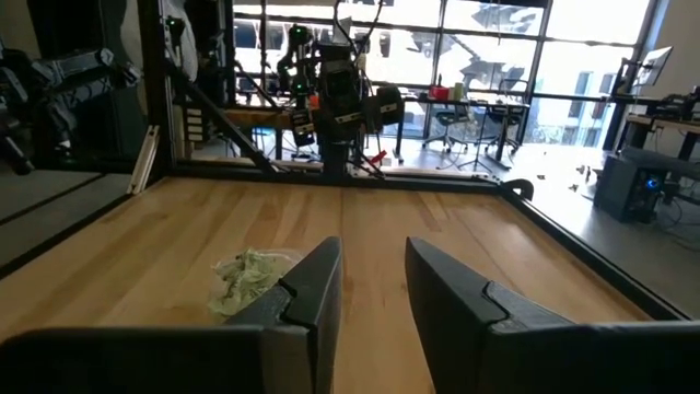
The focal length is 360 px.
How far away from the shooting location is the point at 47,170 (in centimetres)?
72.5

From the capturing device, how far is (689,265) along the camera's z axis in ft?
7.708

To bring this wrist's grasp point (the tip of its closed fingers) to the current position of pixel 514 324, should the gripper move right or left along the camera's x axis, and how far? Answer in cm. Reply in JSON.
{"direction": "right", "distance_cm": 1.7}

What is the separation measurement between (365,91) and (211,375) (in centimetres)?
57.9

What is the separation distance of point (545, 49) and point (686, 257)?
2.671m

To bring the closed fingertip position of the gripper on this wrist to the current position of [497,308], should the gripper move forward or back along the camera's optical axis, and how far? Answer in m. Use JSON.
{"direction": "back", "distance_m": 0.044}

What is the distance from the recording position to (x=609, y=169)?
3.258m

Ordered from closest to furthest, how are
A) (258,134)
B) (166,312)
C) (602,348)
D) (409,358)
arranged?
(602,348) → (409,358) → (166,312) → (258,134)

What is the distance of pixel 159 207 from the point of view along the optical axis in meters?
0.599

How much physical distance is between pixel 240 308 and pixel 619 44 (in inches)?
205.36

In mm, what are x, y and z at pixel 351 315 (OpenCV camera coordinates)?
(4, 124, 369)

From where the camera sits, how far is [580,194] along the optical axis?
12.290ft

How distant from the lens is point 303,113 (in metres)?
0.594

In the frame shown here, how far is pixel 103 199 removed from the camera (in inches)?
23.82

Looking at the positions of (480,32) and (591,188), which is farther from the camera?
(480,32)

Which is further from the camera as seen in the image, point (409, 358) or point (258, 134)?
point (258, 134)

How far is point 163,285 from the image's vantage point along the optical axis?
1.297 ft

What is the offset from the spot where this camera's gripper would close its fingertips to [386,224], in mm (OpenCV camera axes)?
(54, 29, 484)

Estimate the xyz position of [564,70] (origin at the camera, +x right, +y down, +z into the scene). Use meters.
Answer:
(2.534, -1.464, 4.117)

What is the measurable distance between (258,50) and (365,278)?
4.068m

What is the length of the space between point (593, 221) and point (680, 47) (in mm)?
1866

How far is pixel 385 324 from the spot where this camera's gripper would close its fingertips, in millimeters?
275

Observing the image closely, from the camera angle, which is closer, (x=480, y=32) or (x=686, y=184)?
(x=686, y=184)

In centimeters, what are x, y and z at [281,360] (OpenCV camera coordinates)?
(-0.7, 1.7, 3.7)

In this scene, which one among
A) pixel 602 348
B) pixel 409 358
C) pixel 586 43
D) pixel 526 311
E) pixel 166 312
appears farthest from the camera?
pixel 586 43

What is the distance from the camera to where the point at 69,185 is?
25.80 inches

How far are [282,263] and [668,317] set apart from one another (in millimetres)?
424
